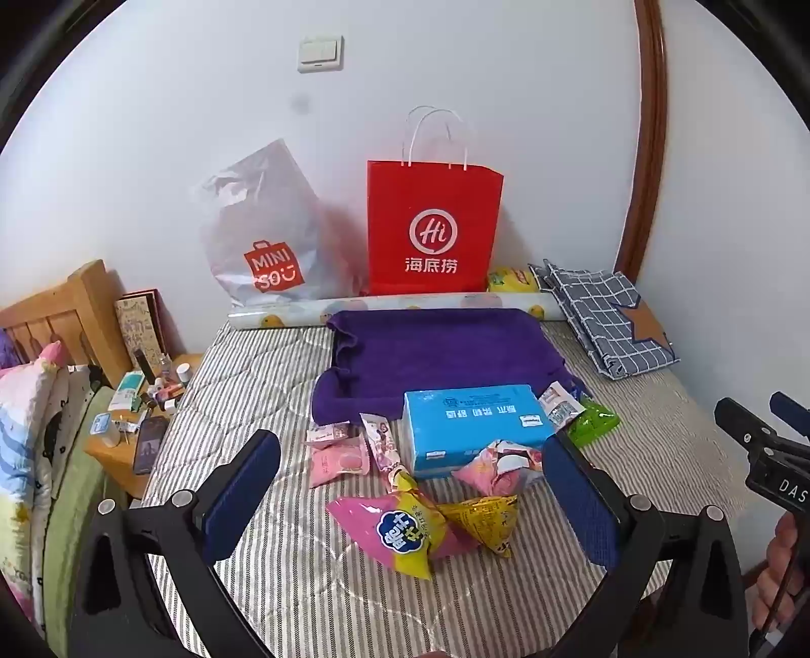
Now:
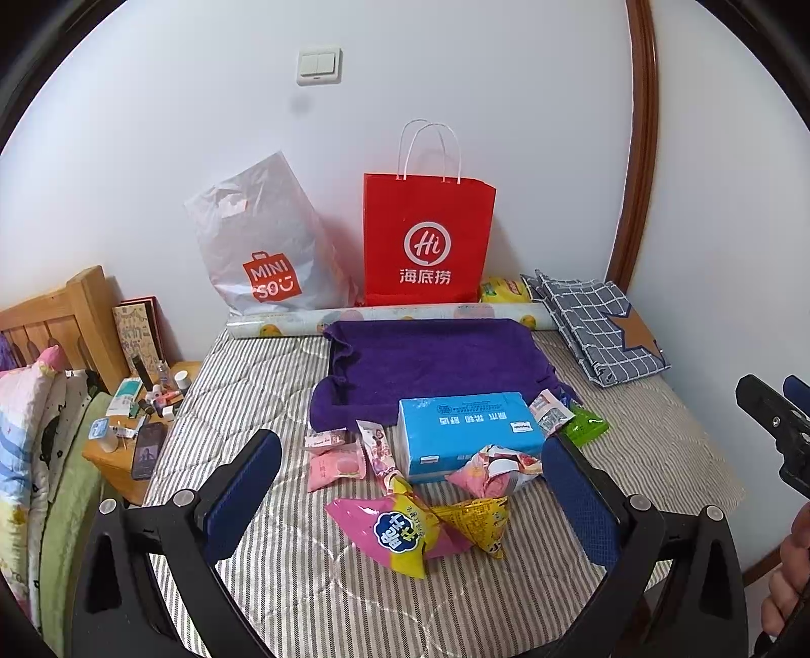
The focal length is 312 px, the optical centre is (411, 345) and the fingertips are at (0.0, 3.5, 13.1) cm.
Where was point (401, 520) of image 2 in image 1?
[406, 519]
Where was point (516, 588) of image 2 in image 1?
[523, 589]
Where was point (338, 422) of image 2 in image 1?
[341, 416]
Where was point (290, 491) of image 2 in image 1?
[292, 487]
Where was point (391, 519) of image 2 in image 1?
[395, 518]
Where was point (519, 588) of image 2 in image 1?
[527, 589]
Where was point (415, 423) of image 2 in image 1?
[421, 417]
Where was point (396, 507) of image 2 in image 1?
[400, 506]
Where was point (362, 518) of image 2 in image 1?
[365, 517]
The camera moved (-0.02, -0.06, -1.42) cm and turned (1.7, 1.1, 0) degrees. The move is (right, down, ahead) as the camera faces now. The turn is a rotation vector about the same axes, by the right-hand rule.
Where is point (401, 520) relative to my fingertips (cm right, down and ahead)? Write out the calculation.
Match in image 1: (406, 519)
Lens distortion: large, but it has little effect on this depth
Without the rotation = (406, 519) rotated by (-1.7, -1.1, 0) degrees = (400, 531)
Disparity in y = 531 − 520 = 11 px
Pixels from centre = 531 − 345 = 186 px
Depth = (focal length × move down − pixels from centre × move ahead) / disparity = (312 × (-0.06) − 186 × (-1.42)) / 11 = (-18.72 − (-264.12)) / 11 = 245.4 / 11 = 22.3 cm
Right of the camera ≈ -0.8 cm
Down from the camera ≈ 14.1 cm
From the fingertips = (right, down, depth) − fingertips = (-0.8, 14.1, 22.3) − (0.0, 3.5, 13.1) = (-0.8, 10.6, 9.2) cm
Would closing now pinch that exact spot? no
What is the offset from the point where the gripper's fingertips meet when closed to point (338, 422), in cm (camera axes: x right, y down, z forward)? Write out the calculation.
Match in image 1: (341, 416)
Lens distortion: small
Without the rotation = (341, 416) rotated by (-1.7, -1.1, 0) degrees = (334, 426)
Disparity in x = 334 − 338 = -4 px, too small to triangulate
Estimated depth ≈ 36.6 cm
Right of the camera ≈ -8.9 cm
Down from the camera ≈ 9.5 cm
From the fingertips = (right, down, depth) − fingertips = (-8.9, 9.5, 36.6) − (0.0, 3.5, 13.1) = (-8.9, 6.0, 23.5) cm
Would closing now pinch that exact spot? no
